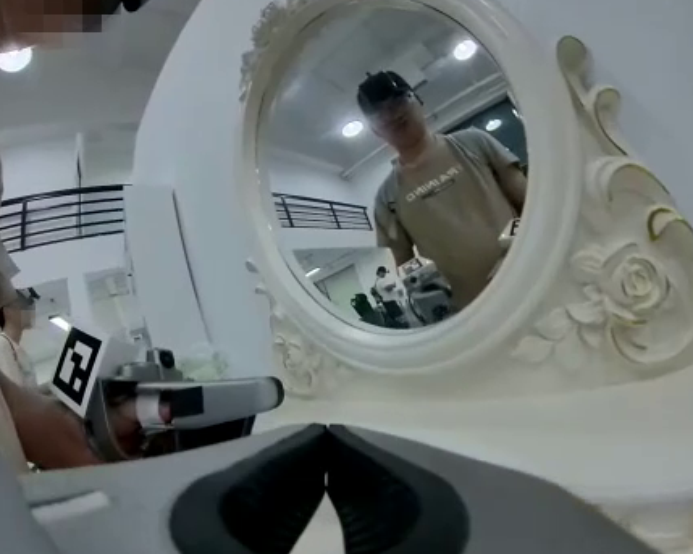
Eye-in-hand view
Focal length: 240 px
* **depth of the spot at column 411, row 401:** 31.3 cm
* **the spot at column 501, row 283 observed depth:** 22.2 cm
* **farther target (the spot at column 220, row 238, the spot at column 520, row 204):** The spot at column 220, row 238
* **3D distance between the spot at column 520, row 204 and the spot at column 220, row 238:** 77.4 cm
* **the spot at column 168, row 233 farther than the spot at column 259, row 178 by:** 49.6 cm
